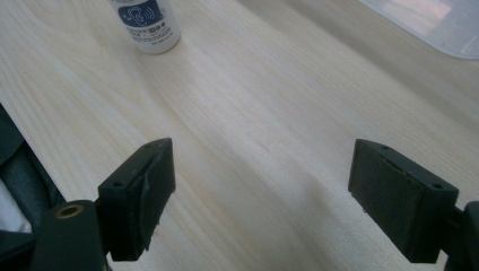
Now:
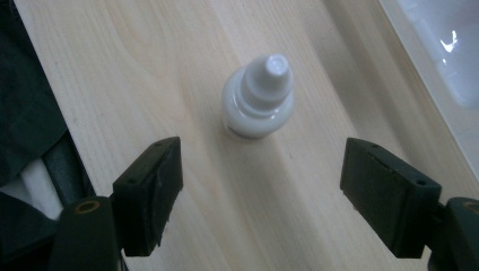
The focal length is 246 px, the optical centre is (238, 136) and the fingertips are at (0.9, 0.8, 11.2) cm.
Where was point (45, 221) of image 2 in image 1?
[8, 234]
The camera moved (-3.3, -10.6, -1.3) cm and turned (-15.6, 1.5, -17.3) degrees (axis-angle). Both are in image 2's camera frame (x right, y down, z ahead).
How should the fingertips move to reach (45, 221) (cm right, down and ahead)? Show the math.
Match in image 1: (8, 234)
Lens distortion: small
Without the rotation = (8, 234) rotated by (15.6, -1.5, 17.3) degrees = (-6, 93)
Disparity in y = 93 - 221 = -128 px
Pixels from centre = 93 - 136 = -43 px
Depth = (focal length * move down - pixels from centre * move ahead) / disparity = (246 * (-10.6) - (-43) * (-1.3)) / (-128) = (-2607.6 - 55.9) / (-128) = -2663.5 / (-128) = 20.8 cm
Right of the camera ~ -16.5 cm
Down from the camera ~ 7.4 cm
Offset = (right, down, depth) - fingertips = (-16.5, 7.4, 20.8) - (0.9, 0.8, 11.2) = (-17.4, 6.6, 9.6) cm
Between the fingers? no
